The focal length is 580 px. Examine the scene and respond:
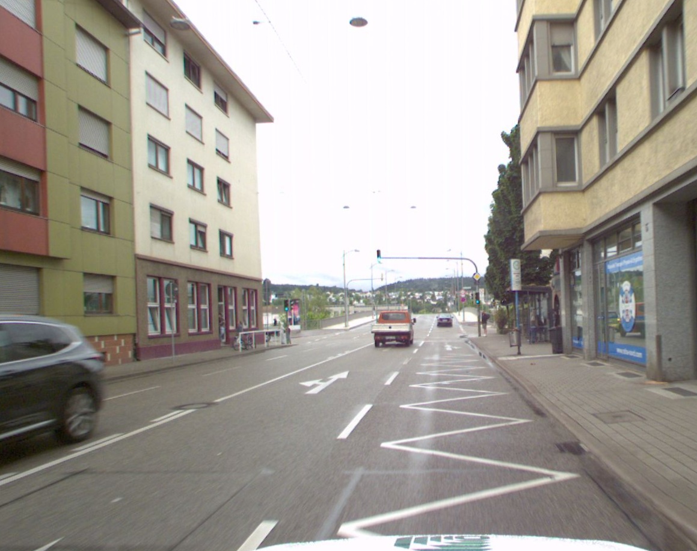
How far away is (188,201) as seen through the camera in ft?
104

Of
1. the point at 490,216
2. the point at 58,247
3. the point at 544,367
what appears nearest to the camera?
the point at 544,367

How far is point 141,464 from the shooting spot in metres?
6.56

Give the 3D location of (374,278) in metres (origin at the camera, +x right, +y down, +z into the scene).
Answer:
(3.53, 0.42, 67.96)

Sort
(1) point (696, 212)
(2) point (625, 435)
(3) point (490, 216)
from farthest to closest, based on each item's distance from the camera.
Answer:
(3) point (490, 216) > (1) point (696, 212) > (2) point (625, 435)

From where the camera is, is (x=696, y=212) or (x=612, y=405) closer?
(x=612, y=405)

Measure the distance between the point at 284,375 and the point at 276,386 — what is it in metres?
2.91

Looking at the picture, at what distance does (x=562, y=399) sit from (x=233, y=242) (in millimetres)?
30278

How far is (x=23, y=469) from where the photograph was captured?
6495 millimetres

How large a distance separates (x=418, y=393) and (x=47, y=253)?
46.5ft

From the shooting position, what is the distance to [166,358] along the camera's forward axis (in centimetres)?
2423

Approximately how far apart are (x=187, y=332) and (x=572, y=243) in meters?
20.1

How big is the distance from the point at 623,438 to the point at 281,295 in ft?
122

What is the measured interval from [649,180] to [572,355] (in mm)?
8065

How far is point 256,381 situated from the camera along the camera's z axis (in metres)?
14.9

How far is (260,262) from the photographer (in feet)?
140

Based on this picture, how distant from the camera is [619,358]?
13386 millimetres

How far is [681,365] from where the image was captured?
382 inches

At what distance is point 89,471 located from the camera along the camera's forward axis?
6.30 meters

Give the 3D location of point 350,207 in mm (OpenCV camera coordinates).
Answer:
(497, -4826, 43170)

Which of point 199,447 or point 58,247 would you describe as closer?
point 199,447

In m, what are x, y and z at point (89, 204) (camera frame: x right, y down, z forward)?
(-9.57, -2.56, 24.16)

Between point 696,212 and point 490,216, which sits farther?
point 490,216
